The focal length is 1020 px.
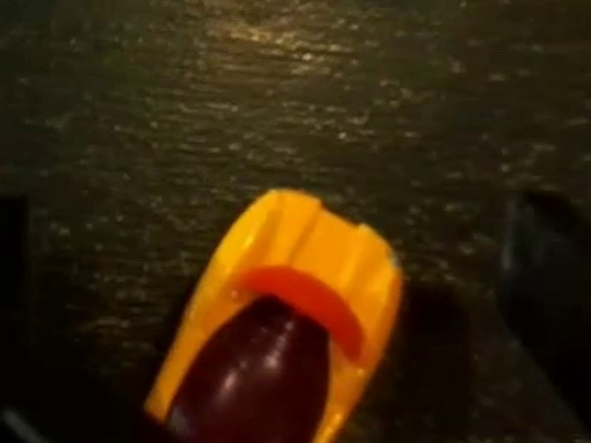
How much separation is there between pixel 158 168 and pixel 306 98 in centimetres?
3.1

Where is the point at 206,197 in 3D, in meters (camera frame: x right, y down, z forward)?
(-0.016, -0.004, 0.184)

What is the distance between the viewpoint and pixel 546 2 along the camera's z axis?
0.680 feet

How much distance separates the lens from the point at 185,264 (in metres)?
0.182

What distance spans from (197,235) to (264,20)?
4.3 cm

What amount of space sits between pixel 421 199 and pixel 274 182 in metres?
0.027

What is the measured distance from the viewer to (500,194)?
0.199 meters

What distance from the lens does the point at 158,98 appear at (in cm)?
18.5

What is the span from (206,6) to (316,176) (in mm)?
37

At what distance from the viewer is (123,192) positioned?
18.1 cm

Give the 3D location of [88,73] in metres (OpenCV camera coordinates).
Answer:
(-0.037, -0.027, 0.182)

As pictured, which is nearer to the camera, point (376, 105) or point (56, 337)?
point (56, 337)

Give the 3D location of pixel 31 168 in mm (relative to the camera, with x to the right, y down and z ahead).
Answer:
(-46, -9, 177)

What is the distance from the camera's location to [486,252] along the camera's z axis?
19.6cm

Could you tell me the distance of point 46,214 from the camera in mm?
176

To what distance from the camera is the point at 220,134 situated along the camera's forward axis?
0.187m

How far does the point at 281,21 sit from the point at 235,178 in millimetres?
31

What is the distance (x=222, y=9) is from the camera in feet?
0.624

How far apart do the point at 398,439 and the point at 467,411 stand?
1.3 centimetres
